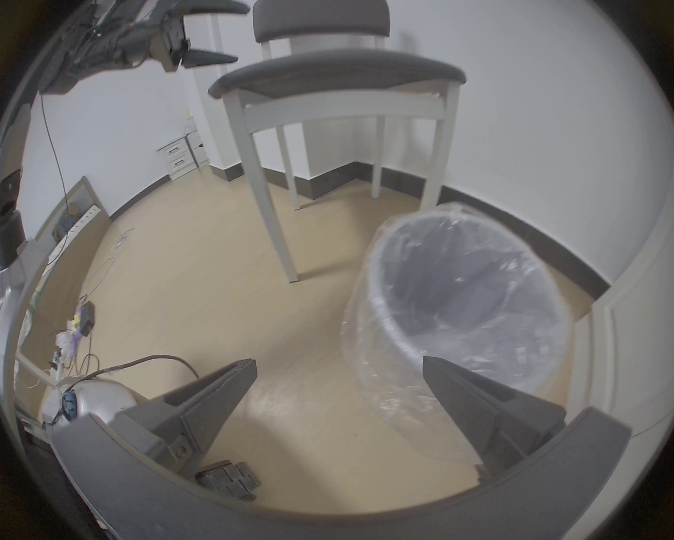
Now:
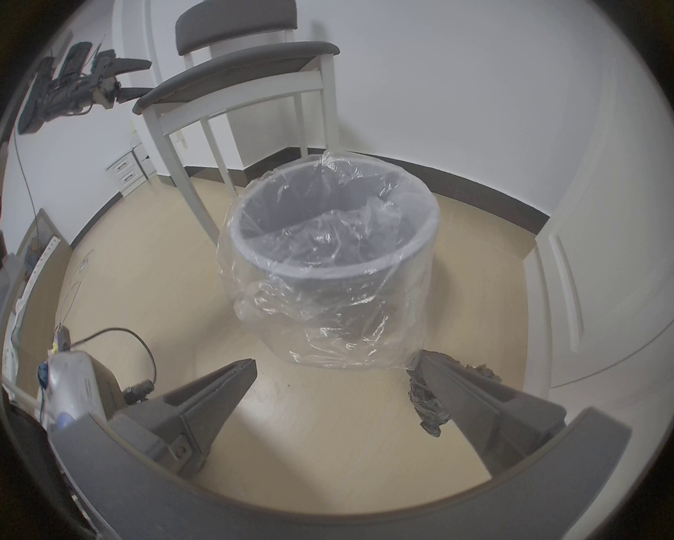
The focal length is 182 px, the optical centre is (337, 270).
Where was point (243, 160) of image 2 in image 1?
[310, 169]
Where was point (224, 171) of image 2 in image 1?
[291, 178]
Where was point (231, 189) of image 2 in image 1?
[294, 198]
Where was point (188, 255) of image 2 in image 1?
[244, 263]
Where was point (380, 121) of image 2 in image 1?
[463, 153]
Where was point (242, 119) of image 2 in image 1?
[315, 124]
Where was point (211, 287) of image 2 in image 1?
[271, 309]
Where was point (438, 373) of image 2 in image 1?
on the gripper
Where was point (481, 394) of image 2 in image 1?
on the gripper
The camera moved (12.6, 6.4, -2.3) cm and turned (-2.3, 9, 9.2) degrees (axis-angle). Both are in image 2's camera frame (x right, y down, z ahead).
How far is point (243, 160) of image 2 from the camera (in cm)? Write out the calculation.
Match in image 1: (310, 169)
Lens distortion: too large to triangulate
Depth by eye ≈ 64.0 cm
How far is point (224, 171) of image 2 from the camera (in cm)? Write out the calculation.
Match in image 1: (291, 178)
Lens distortion: too large to triangulate
Depth by eye ≈ 58.3 cm
